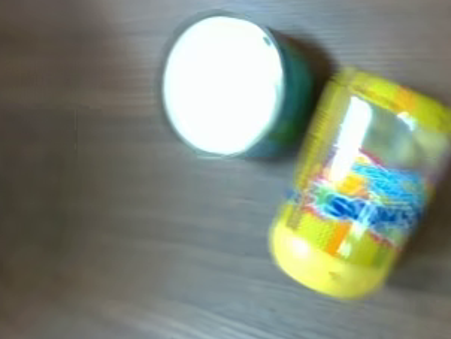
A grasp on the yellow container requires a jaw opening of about 0.06 meters.
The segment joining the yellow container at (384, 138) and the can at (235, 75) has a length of 0.10 meters.
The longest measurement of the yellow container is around 0.09 meters.
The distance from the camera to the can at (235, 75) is 0.25 meters.
